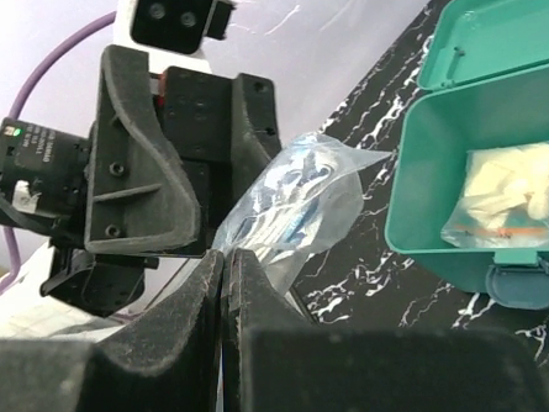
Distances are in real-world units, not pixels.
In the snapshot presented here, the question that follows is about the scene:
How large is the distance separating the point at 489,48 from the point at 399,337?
1.734 ft

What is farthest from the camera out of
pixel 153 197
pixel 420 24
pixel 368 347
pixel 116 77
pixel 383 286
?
pixel 420 24

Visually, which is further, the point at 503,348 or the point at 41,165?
the point at 41,165

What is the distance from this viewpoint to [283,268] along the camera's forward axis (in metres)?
0.14

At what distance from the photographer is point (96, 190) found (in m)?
0.22

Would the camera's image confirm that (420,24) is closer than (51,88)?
No

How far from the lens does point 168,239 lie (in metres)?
0.18

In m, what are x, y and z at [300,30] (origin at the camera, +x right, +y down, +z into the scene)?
(0.036, -0.248, 0.683)

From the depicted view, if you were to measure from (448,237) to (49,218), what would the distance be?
34.7 cm

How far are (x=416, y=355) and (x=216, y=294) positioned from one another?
0.09 metres

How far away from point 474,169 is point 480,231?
0.223 ft

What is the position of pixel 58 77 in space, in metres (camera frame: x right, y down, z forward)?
(-0.269, -0.160, 0.588)

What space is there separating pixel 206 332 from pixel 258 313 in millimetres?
14

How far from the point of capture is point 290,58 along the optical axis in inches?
27.62

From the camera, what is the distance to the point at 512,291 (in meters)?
0.35

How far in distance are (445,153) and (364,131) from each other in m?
0.20

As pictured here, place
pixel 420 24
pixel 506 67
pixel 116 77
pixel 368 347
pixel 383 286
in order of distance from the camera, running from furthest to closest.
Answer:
1. pixel 420 24
2. pixel 383 286
3. pixel 506 67
4. pixel 116 77
5. pixel 368 347

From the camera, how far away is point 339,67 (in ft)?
2.42

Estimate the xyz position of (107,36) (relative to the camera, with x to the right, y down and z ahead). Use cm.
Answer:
(-20.4, -20.8, 58.3)

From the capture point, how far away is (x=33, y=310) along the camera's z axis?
37.2 cm

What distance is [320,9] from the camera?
67.7cm

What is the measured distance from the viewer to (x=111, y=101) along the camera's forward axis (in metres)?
0.22

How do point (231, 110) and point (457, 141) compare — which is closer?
point (231, 110)
